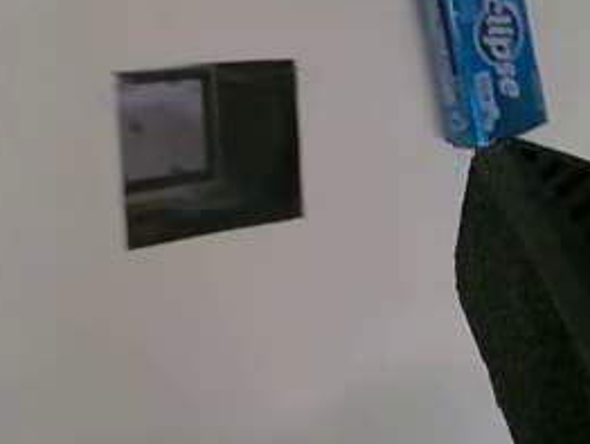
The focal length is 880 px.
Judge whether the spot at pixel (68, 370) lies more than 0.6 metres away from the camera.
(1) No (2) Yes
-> 1
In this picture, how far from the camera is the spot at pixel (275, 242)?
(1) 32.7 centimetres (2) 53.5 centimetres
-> 1
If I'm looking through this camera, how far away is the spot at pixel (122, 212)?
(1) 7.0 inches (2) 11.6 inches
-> 2
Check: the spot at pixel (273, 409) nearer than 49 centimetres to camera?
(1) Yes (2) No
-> 1
